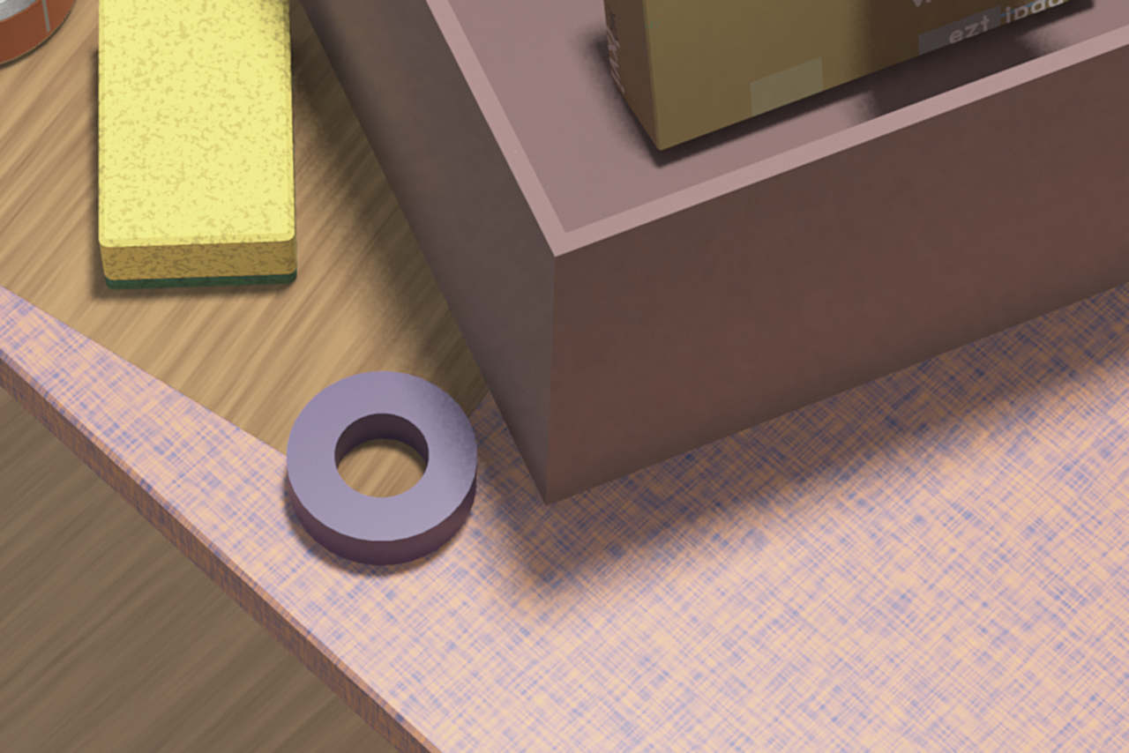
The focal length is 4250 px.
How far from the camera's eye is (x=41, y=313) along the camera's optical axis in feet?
4.829

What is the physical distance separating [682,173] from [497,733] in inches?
8.78

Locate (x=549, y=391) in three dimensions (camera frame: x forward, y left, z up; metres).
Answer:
(1.368, 0.005, -0.005)

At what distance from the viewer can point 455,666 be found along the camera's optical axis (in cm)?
141.2

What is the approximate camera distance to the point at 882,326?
1.432 meters

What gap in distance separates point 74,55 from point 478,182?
228 mm

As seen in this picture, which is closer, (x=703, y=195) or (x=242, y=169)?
(x=703, y=195)

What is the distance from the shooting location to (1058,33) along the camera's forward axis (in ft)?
5.023

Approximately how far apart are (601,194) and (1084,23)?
190mm

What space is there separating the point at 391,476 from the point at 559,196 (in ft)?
0.406

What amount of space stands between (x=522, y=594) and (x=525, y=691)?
3.5 cm

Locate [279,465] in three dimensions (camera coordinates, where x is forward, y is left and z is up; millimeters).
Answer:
(1446, 97, -30)

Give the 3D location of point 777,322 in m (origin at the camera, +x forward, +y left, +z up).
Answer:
(1.395, -0.070, 0.018)

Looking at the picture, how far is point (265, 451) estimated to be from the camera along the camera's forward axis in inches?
57.02

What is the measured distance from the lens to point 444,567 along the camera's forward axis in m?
1.429

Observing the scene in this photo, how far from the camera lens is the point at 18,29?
150.2 centimetres

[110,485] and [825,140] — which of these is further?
[110,485]

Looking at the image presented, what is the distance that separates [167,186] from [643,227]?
0.747ft

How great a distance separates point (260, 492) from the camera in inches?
56.72

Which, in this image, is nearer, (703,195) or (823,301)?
(703,195)

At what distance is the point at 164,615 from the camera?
92.53 inches
